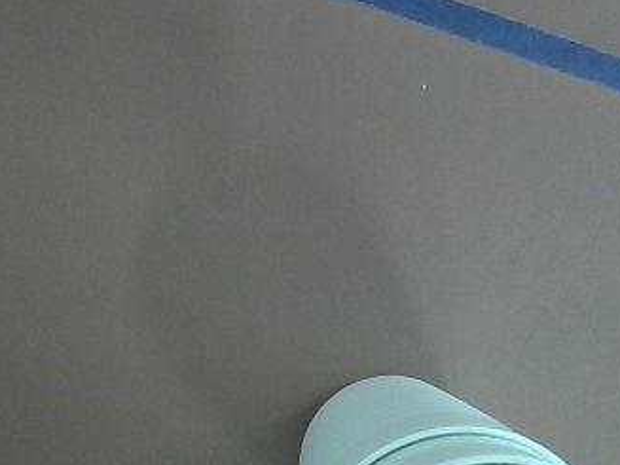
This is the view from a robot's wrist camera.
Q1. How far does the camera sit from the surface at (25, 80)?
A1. 26.1 centimetres or so.

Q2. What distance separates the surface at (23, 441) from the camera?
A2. Maybe 27.3 centimetres.

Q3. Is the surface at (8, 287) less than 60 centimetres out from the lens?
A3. Yes

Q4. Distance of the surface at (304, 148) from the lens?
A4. Around 27.2 centimetres.

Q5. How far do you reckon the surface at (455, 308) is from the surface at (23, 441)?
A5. That's roughly 14.3 centimetres.

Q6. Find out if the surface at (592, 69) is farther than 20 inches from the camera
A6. No

